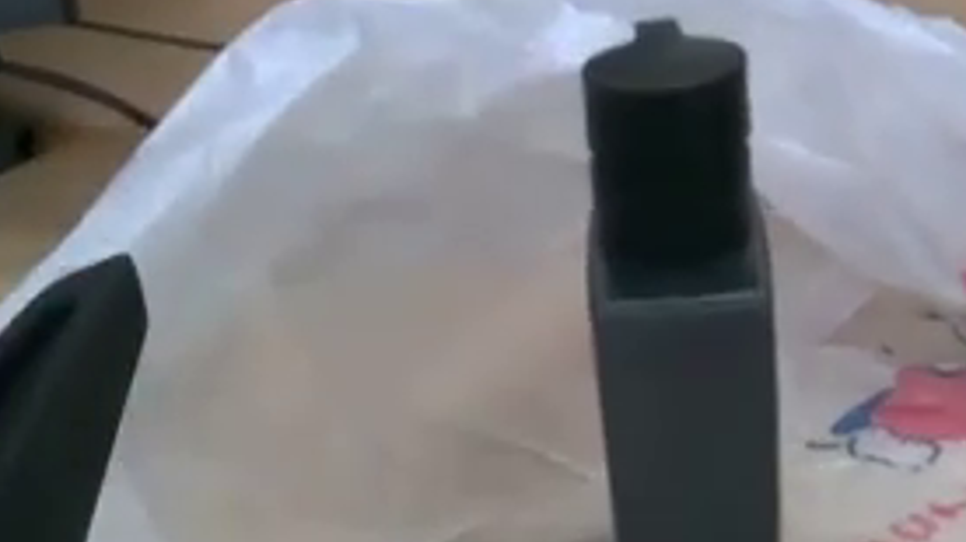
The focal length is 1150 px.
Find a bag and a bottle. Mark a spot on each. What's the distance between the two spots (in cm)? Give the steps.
Bag: pixel (341, 337), depth ~ 29.7 cm
Bottle: pixel (673, 407), depth ~ 21.7 cm
Offset in the image plane ~ 7.6 cm
Depth offset = 29.7 - 21.7 = 8.0 cm
Total distance = sqrt(offset in the image plane**2 + depth offset**2) = sqrt(7.6**2 + 8.0**2) = 11.0 cm
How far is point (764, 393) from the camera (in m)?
0.214
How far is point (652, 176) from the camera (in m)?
0.209
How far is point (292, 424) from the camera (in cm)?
28.2
